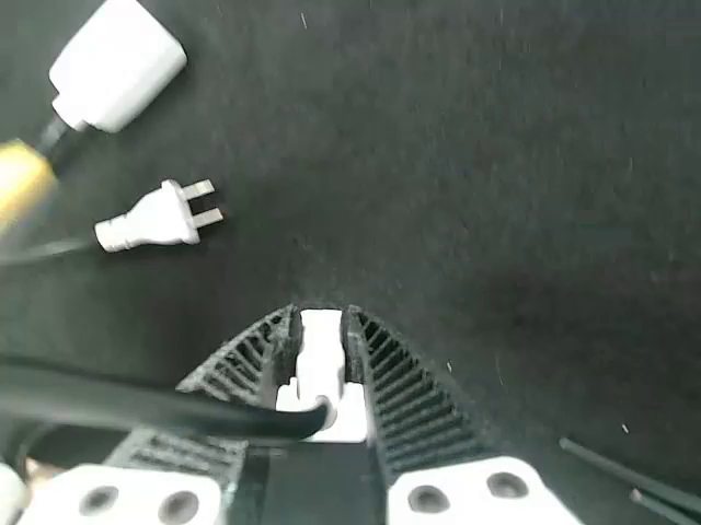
The camera sees pixel (89,131) at a depth of 9in.
The estimated depth of pixel (232,419) from the camera is 3in.
In camera coordinates, pixel (134,124) has a depth of 9in.
The straight-line distance between pixel (525,296) and pixel (232,419) is 5in.
Of pixel (84,403) and pixel (208,220), the more remote from the camera is pixel (208,220).
The distance between the lens and pixel (492,278) is 8in.
From the viewpoint of this photo, pixel (525,296) is 7in away.
